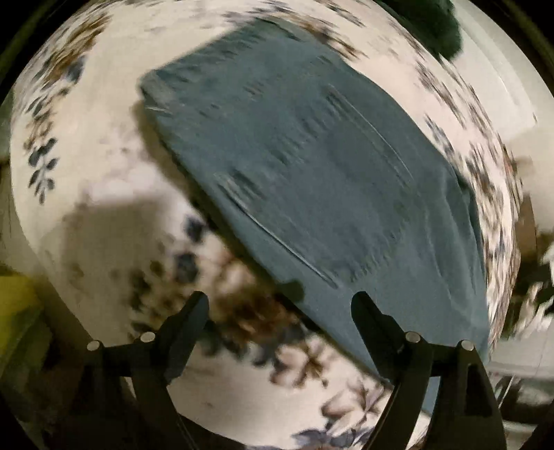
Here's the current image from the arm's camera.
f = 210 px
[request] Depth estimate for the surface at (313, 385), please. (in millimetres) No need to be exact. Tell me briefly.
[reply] The surface at (313, 385) sits about 162 mm away.
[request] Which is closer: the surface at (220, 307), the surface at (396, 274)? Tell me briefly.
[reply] The surface at (220, 307), it seems.
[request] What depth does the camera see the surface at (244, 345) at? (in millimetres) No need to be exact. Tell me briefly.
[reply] Around 152 mm.
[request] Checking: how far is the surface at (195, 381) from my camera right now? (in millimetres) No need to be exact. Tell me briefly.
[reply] 136 mm, roughly.
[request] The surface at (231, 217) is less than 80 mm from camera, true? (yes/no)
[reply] No.
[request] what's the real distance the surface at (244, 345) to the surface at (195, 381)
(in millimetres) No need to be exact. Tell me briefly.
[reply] My estimate is 56 mm.
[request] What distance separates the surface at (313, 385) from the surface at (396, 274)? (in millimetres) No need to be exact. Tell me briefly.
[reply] That's roughly 136 mm.
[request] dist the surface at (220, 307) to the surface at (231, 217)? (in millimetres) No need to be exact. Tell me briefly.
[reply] About 68 mm, straight-line.
